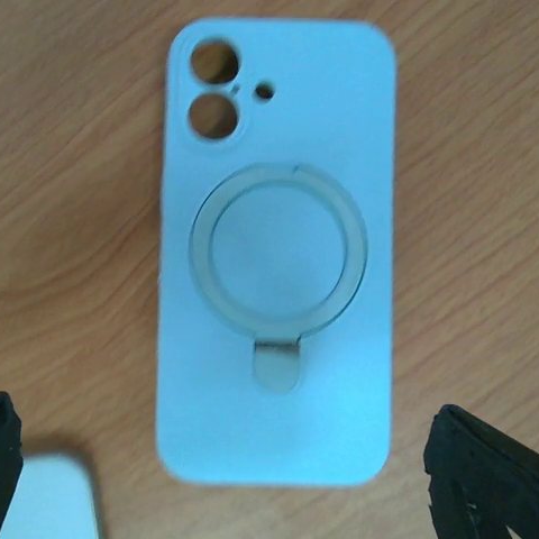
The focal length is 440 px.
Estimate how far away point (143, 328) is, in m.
0.152
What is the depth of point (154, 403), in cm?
15.0
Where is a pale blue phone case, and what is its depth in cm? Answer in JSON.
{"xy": [274, 259], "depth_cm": 14.2}
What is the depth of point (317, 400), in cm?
14.1
